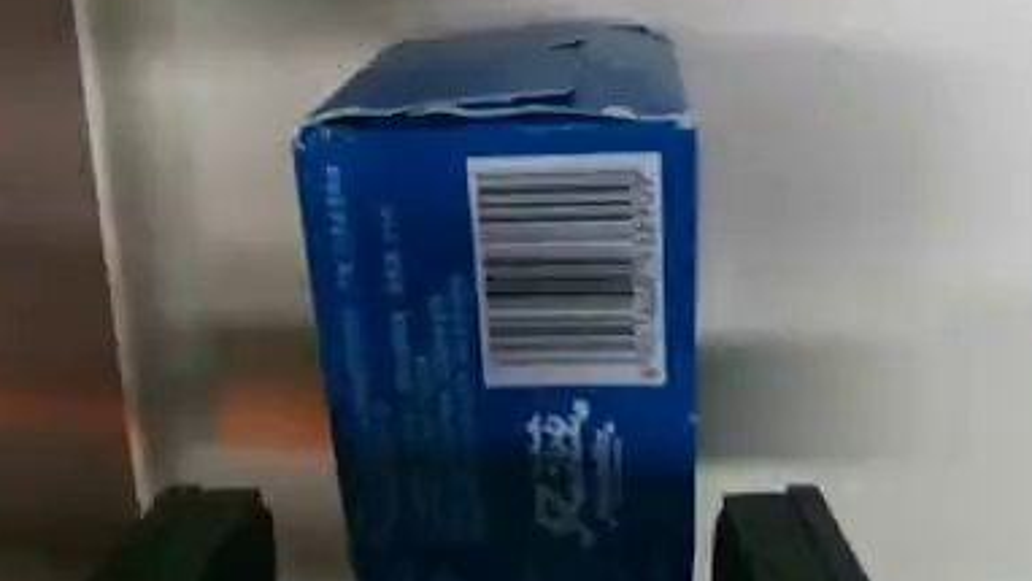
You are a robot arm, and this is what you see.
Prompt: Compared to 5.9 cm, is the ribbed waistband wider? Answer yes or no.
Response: No ribbed waistband in view, so I can't say.

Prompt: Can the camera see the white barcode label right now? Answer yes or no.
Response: yes

